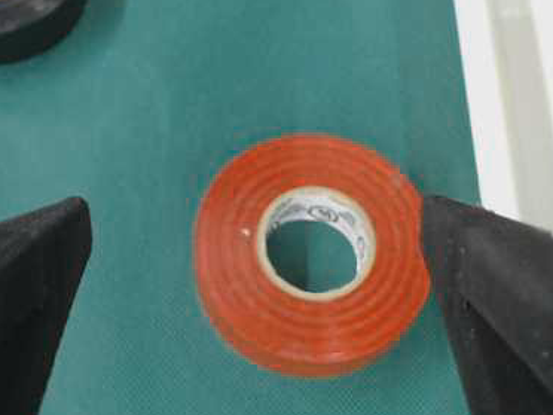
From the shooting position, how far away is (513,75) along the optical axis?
1.108 ft

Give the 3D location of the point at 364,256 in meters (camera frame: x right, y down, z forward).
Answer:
(0.027, 0.015, 0.292)

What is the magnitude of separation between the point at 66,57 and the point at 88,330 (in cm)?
9.8

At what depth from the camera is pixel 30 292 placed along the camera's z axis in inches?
5.00

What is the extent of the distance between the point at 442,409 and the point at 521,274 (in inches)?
7.32

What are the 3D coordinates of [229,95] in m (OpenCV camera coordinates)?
(-0.016, -0.038, 0.328)

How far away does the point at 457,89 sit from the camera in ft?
1.101

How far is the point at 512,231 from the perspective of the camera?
0.130 m

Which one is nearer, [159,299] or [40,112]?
[159,299]

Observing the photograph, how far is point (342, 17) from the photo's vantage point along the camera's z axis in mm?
345

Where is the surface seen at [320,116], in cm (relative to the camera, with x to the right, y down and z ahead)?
(1.5, -3.1, 32.7)

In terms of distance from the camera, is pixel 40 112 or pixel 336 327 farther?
pixel 40 112

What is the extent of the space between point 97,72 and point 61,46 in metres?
0.016

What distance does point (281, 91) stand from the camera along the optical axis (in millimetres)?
331

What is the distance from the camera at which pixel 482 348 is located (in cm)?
13.0

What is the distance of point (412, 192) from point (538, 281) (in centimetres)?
19.2

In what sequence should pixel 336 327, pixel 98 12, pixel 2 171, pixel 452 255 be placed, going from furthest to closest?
pixel 98 12 > pixel 2 171 > pixel 336 327 > pixel 452 255

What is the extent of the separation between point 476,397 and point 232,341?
0.157 meters

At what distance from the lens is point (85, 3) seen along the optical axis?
0.339 meters

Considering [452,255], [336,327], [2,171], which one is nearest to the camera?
[452,255]

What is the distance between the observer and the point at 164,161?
0.316 meters

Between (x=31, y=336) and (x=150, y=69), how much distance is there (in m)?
0.209

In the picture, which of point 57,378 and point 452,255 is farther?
point 57,378
